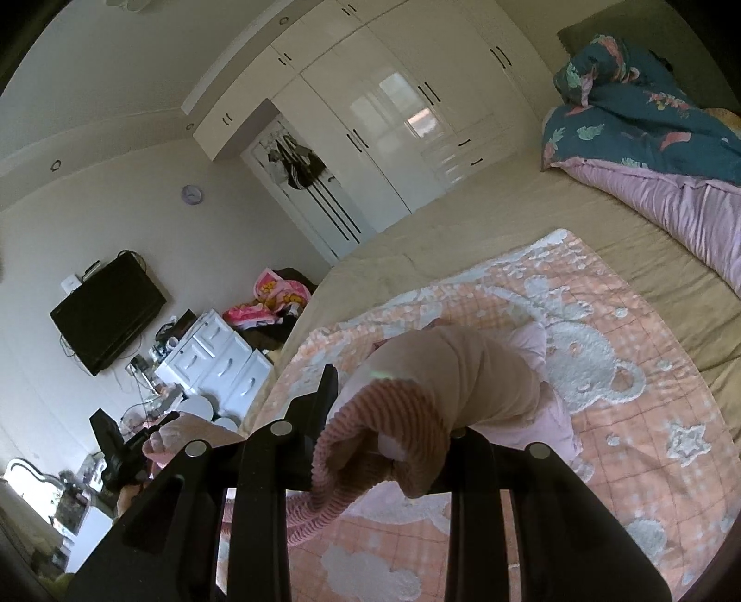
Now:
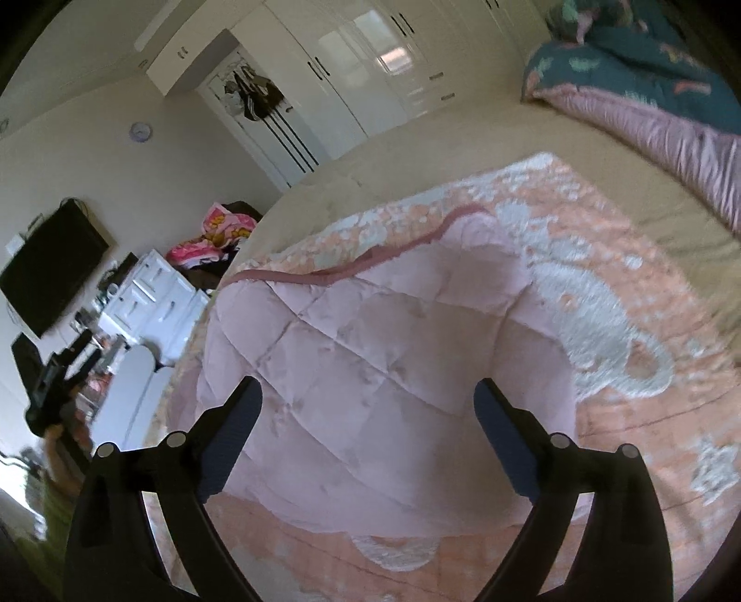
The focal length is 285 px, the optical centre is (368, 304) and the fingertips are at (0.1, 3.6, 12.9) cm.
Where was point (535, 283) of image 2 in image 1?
[552, 338]
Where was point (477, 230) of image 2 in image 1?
[511, 301]
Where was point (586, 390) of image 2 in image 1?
[584, 403]
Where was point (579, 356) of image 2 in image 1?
[579, 383]
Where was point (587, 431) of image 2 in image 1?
[586, 428]
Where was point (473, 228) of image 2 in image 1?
[508, 300]
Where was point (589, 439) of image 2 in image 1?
[588, 433]
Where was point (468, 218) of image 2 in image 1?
[505, 292]
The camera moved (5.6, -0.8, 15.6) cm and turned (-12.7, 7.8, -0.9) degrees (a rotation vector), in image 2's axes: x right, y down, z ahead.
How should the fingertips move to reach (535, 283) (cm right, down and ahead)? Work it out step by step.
Match in image 1: (552, 338)
Lens distortion: too large to triangulate
Depth by eye ≈ 29.8 cm
Right of the camera ≈ 19.9 cm
Down from the camera ≈ -2.5 cm
Offset = (right, down, depth) - fingertips = (19.9, -2.5, 29.8) - (0.1, 3.6, 12.9) = (19.8, -6.1, 16.9) cm
If I closed now, would that point be between the fingertips? no
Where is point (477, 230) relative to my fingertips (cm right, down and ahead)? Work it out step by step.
Match in image 1: (511, 301)
Lens distortion: too large to triangulate
Depth by eye ≈ 25.4 cm
Right of the camera ≈ 10.4 cm
Down from the camera ≈ -7.1 cm
Offset = (right, down, depth) - fingertips = (10.4, -7.1, 25.4) - (0.1, 3.6, 12.9) = (10.3, -10.7, 12.5) cm
If I closed now, would that point be between the fingertips? no
